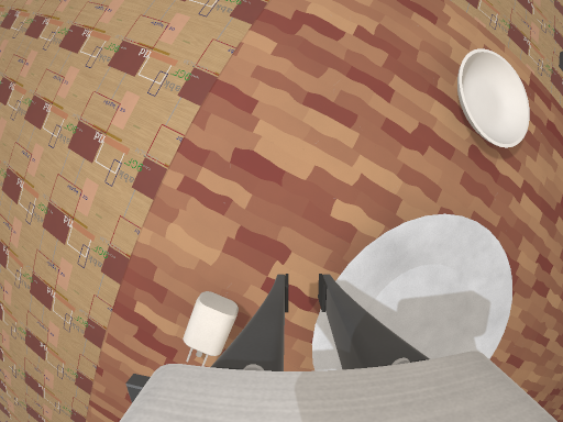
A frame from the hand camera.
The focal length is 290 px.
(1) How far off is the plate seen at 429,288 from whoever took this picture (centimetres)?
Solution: 21 cm
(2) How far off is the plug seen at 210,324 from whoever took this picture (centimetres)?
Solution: 18 cm
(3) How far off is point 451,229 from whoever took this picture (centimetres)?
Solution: 20 cm
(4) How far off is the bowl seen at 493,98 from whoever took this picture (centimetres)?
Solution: 20 cm
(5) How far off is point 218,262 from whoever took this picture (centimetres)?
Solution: 21 cm
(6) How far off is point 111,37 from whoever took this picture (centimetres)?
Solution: 83 cm
